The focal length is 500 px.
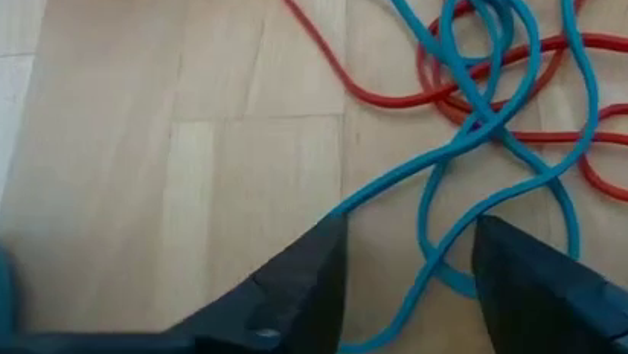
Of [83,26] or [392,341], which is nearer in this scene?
[392,341]

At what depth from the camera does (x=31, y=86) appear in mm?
146

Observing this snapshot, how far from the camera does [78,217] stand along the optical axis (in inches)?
5.22

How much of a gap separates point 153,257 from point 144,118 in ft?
0.12

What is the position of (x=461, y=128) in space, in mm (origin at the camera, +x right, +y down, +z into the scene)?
(34, -11, 110)

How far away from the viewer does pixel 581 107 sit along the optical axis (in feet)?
0.35

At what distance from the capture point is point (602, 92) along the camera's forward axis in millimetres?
105

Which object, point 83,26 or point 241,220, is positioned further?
point 83,26

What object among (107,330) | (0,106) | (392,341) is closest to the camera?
(392,341)

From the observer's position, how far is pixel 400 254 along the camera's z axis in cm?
11.0

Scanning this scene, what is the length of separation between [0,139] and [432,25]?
121mm

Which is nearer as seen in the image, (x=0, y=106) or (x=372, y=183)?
(x=372, y=183)

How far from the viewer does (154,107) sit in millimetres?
134

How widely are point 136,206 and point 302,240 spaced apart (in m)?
0.06

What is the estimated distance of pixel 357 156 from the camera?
0.12m

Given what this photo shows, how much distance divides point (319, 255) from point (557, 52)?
0.08 meters

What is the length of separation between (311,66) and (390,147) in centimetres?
3.0

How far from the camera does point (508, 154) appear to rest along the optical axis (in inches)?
4.25

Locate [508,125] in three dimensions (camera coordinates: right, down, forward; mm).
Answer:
(45, -12, 109)

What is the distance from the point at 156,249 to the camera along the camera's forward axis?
0.410 ft

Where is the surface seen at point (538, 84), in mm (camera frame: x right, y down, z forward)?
(52, -21, 109)

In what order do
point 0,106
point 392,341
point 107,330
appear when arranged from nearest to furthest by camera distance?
point 392,341 < point 107,330 < point 0,106
